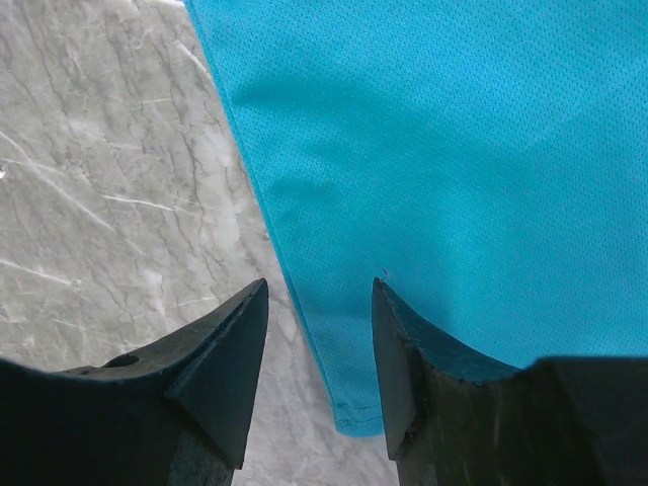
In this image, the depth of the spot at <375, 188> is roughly 15 centimetres.
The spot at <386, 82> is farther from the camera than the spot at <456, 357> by 6 centimetres.
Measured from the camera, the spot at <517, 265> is 15 centimetres away.
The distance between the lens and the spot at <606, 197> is 14 centimetres.
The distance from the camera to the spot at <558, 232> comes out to 14 centimetres.
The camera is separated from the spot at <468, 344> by 17 centimetres.
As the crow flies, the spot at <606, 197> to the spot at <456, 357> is 10 centimetres.
